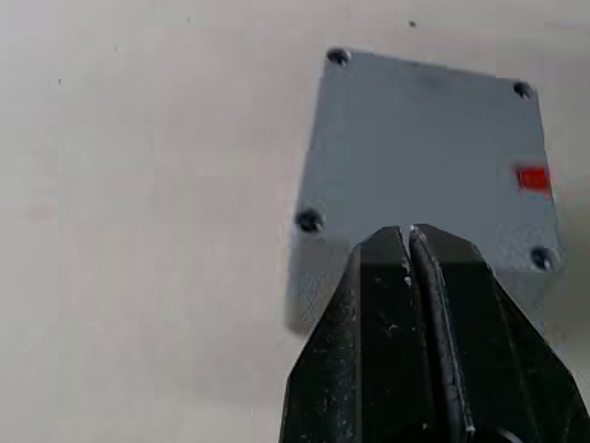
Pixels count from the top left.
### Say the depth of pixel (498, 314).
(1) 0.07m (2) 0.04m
1

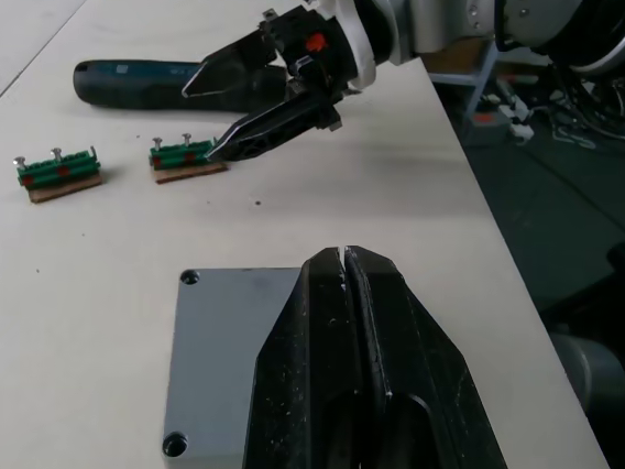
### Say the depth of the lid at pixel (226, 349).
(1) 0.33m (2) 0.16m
2

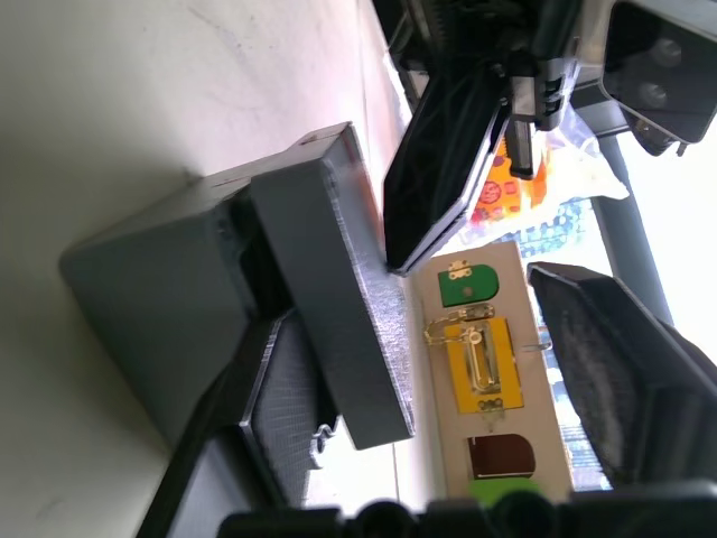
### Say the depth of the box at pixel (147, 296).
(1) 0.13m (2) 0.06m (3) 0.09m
3

